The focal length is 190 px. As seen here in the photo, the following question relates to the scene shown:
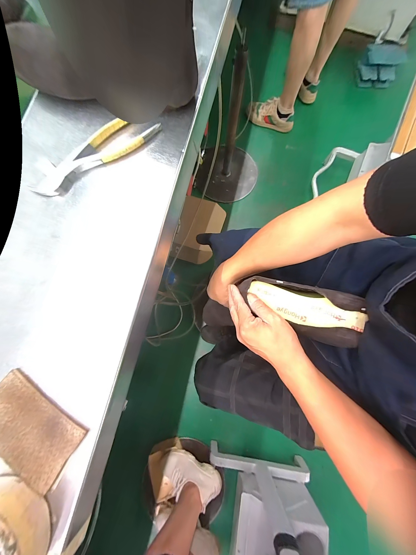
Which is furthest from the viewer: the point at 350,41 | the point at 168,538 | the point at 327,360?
the point at 350,41

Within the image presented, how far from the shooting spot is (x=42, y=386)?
22.9 cm

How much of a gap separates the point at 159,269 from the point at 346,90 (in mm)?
1578

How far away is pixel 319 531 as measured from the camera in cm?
58.1

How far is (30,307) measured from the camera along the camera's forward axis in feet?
0.807

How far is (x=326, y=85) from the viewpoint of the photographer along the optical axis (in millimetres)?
1103

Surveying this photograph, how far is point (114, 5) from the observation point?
21.2cm

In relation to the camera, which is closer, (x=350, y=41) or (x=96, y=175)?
(x=96, y=175)

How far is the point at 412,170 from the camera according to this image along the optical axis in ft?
0.635

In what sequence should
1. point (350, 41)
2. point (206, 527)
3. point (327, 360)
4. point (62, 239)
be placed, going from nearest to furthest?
1. point (62, 239)
2. point (327, 360)
3. point (206, 527)
4. point (350, 41)

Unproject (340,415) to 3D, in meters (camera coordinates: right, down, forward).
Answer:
(0.176, 0.183, 0.258)

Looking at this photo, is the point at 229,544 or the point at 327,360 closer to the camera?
the point at 327,360

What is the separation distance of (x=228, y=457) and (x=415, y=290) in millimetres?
879

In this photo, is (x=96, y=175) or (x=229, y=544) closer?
(x=96, y=175)

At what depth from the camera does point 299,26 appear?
0.749 meters

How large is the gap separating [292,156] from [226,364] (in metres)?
1.208

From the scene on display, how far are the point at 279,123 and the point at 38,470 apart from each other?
4.895 feet

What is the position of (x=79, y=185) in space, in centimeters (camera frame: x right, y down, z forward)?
(-17.9, -12.8, 27.2)

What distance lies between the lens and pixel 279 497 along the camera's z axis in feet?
2.150

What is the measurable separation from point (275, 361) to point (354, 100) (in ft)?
5.362

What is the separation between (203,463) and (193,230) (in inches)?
37.29

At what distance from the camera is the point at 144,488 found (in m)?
0.889

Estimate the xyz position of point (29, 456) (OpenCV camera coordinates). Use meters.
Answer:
(-0.189, 0.189, 0.206)
